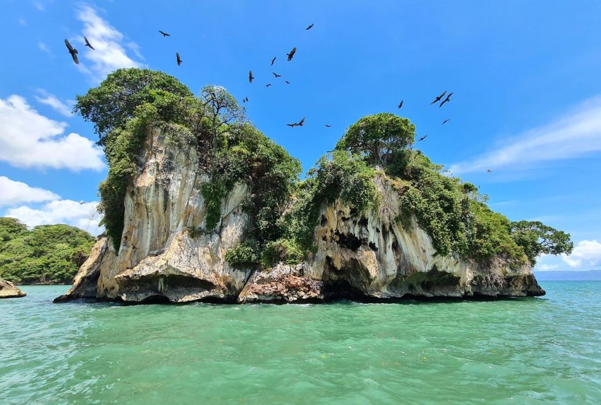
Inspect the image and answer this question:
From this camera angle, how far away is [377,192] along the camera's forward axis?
1870 cm

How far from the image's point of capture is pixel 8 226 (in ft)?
174

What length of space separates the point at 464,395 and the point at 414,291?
17.1 meters

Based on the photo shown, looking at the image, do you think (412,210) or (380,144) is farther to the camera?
(380,144)

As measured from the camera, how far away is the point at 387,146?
2419cm

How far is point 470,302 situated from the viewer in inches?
727

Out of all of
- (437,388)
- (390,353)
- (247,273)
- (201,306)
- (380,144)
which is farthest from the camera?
(380,144)

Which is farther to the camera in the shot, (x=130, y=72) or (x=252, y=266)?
(x=130, y=72)

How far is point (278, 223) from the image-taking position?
19.3 metres

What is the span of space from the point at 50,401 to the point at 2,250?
6218cm

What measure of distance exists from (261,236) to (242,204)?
2.79 meters

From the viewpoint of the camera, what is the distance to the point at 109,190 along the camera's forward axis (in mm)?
18859

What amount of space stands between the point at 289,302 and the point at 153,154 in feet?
44.6

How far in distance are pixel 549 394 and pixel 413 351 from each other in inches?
106

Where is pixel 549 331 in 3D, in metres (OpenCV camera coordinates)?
(8.84, 4.60, 9.57)

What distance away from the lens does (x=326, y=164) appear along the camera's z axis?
1903 centimetres

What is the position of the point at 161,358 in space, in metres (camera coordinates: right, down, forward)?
(-3.26, 3.67, 6.33)

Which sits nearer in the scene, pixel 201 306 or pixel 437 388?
pixel 437 388

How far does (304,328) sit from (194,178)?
13919 mm

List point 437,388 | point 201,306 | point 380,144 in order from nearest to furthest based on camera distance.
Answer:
point 437,388
point 201,306
point 380,144

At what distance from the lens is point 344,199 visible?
18344 millimetres

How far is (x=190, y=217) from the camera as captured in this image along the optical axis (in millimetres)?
18547

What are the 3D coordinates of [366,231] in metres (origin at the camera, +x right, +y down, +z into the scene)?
(4.53, 1.98, 18.55)
